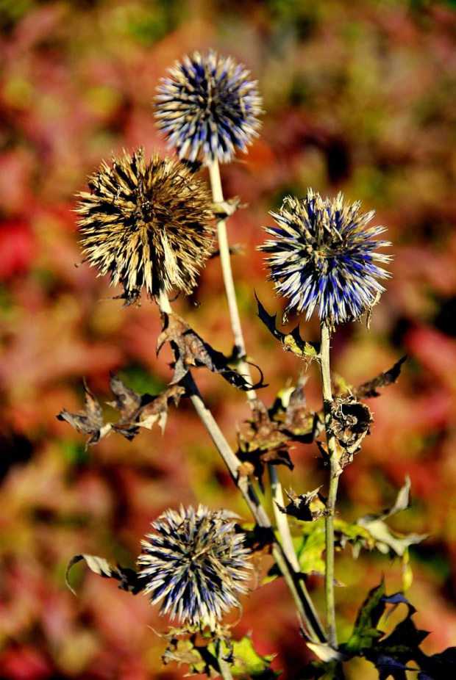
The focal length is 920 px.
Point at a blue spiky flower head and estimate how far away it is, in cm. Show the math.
Location: (326, 258)
Opposite edges: (290, 196), (358, 318)
Apparent span = √((358 - 290)² + (318 - 196)²) = 140 px
Actual span ≈ 3.8 cm
Distance from the camera = focal length · actual span / apparent span = 920 · 3.8 / 140 = 25.0 cm
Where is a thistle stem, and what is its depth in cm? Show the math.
Location: (241, 355)
Opposite edges: (209, 164), (294, 570)
Apparent span = √((294 - 209)² + (570 - 164)²) = 415 px
Actual span ≈ 13.0 cm
Distance from the camera = focal length · actual span / apparent span = 920 · 13.0 / 415 = 28.8 cm
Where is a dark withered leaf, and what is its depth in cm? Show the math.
Location: (197, 354)
Opposite edges: (162, 330), (257, 388)
Apparent span = √((257 - 162)² + (388 - 330)²) = 111 px
Actual span ≈ 3.1 cm
Distance from the camera = focal length · actual span / apparent span = 920 · 3.1 / 111 = 25.7 cm
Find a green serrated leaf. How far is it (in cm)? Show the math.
Location: (367, 622)
Opposite edges: (354, 655), (383, 581)
Apparent span = √((383 - 354)² + (655 - 581)²) = 79 px
Actual span ≈ 2.5 cm
Distance from the camera = focal length · actual span / apparent span = 920 · 2.5 / 79 = 29.1 cm
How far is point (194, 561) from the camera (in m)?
0.274
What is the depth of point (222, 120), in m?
0.320
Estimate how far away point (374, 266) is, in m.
0.255
